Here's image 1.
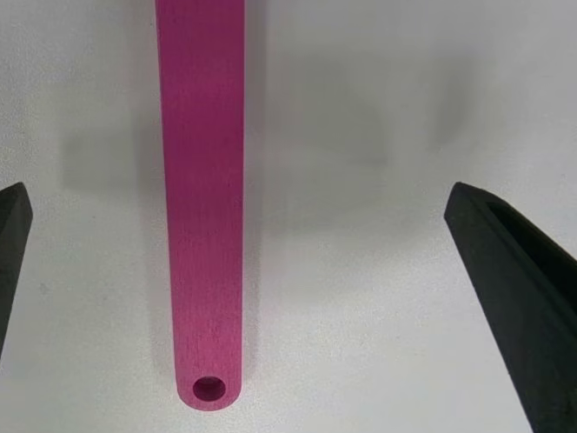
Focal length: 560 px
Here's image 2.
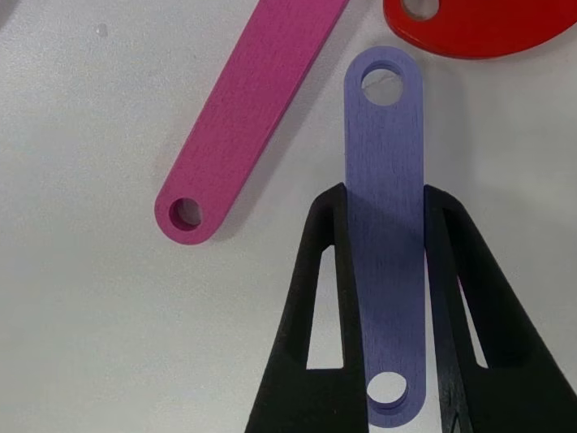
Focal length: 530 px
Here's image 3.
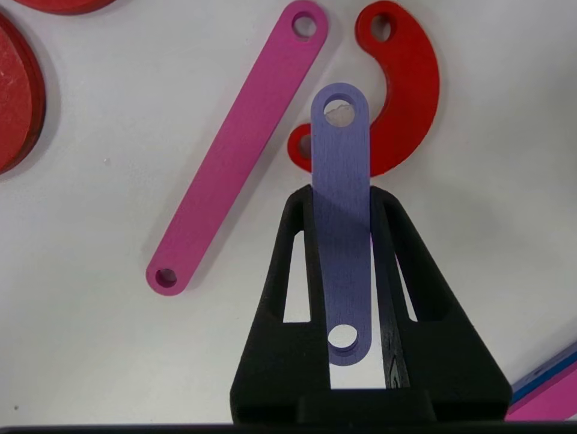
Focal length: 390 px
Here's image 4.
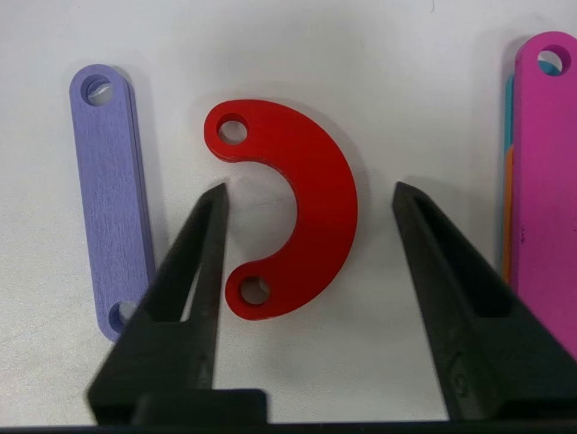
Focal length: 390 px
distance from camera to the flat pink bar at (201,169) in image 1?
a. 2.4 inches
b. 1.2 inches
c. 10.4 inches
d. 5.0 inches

d. 5.0 inches

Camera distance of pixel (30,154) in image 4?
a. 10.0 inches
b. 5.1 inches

b. 5.1 inches

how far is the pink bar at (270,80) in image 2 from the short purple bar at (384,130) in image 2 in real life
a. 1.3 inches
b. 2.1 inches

a. 1.3 inches

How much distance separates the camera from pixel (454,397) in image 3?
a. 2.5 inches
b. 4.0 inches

a. 2.5 inches

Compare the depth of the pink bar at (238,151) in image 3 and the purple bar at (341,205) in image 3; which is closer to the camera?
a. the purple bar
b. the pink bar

a. the purple bar

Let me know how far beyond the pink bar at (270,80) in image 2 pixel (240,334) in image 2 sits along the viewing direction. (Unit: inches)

0.9 inches

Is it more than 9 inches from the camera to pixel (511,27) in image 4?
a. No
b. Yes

a. No

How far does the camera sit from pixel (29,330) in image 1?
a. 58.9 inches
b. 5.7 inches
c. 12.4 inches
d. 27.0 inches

b. 5.7 inches

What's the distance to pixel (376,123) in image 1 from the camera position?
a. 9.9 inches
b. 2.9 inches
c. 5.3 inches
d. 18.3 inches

c. 5.3 inches

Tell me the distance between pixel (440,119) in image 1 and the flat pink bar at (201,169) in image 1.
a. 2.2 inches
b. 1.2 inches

a. 2.2 inches

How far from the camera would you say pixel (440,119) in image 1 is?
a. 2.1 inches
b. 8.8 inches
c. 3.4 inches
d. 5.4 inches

d. 5.4 inches

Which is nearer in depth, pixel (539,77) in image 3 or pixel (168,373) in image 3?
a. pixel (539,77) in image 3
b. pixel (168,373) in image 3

a. pixel (539,77) in image 3

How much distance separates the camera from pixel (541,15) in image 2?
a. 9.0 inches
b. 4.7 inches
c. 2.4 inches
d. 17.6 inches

b. 4.7 inches

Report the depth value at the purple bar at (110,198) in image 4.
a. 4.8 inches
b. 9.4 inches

a. 4.8 inches

